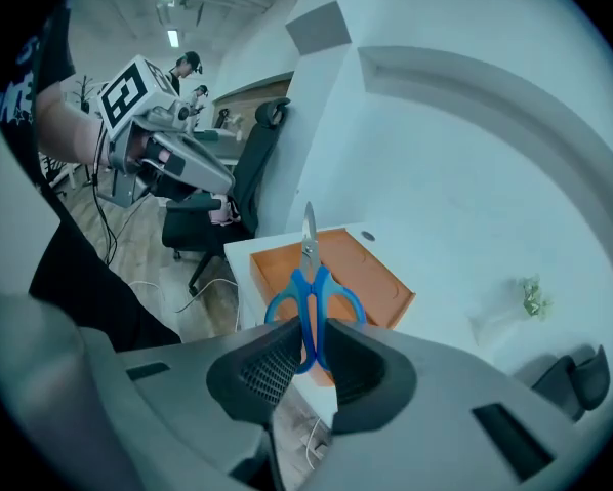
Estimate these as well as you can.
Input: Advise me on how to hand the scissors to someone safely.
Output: Hold them by the closed blades and offer the handles first.
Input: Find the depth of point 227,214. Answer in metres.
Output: 0.927
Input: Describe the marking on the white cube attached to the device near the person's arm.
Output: It has a black-and-white square marker pattern, like a fiducial tag.
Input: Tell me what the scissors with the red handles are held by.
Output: The scissors' handles are blue; gripper jaws hold them.
